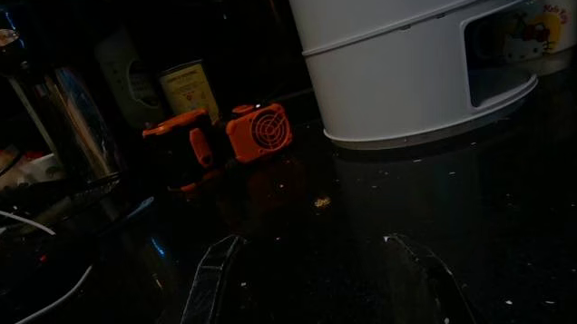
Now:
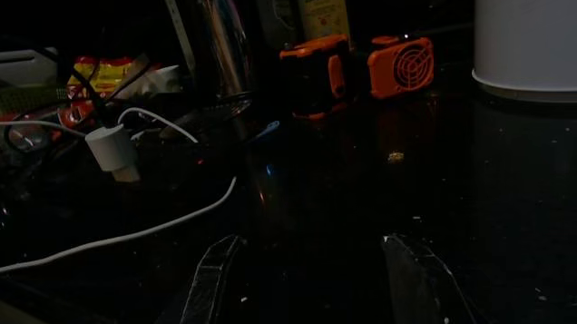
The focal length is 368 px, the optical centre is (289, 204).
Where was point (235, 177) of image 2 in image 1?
[91, 265]
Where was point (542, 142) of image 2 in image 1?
[364, 188]
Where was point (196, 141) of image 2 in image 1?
[53, 233]
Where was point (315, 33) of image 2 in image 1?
[182, 109]
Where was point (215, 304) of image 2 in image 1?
on the gripper
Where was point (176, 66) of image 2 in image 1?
[52, 155]
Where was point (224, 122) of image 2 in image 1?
[88, 207]
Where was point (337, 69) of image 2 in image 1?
[201, 141]
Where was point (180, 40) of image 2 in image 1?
[41, 131]
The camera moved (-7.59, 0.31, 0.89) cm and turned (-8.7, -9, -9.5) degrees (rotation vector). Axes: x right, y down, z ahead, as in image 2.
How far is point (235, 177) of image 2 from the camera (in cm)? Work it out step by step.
Same point in image 1: (91, 265)
Lens distortion: small
With the camera's turn undone = (91, 265) rotated by (8.7, 9, 9.5) degrees = (159, 180)
Parallax in x = 159 - 235 = -76 px
Pixels from centre = 159 - 289 = -130 px
Depth = (focal length * move right - pixels from centre * move ahead) / parallax = (368 * (-7.59) - (-130) * 0.89) / (-76) = (-2793.12 - (-115.7)) / (-76) = -2677.42 / (-76) = 35.2 cm
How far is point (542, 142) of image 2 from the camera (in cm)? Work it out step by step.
Same point in image 1: (364, 188)
Lens distortion: small
With the camera's turn undone = (364, 188) rotated by (8.7, 9, 9.5) degrees = (435, 148)
Parallax in x = 435 - 542 = -107 px
Pixels from centre = 435 - 289 = 146 px
Depth = (focal length * move right - pixels from centre * move ahead) / parallax = (368 * (-7.59) - 146 * 0.89) / (-107) = (-2793.12 - 129.94) / (-107) = -2923.06 / (-107) = 27.3 cm
